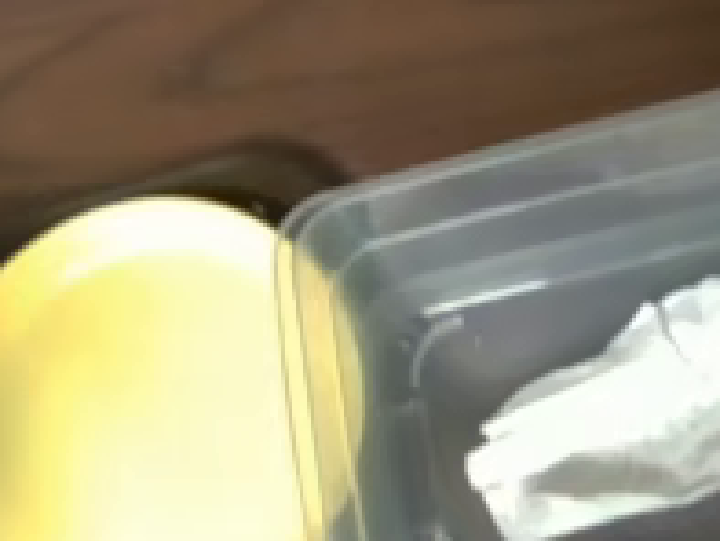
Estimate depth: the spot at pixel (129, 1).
approximately 54.3 cm
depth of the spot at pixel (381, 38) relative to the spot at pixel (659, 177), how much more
approximately 9.5 cm
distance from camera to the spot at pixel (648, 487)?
approximately 39.3 cm
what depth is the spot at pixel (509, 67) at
approximately 47.8 cm
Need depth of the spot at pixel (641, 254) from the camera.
approximately 43.1 cm
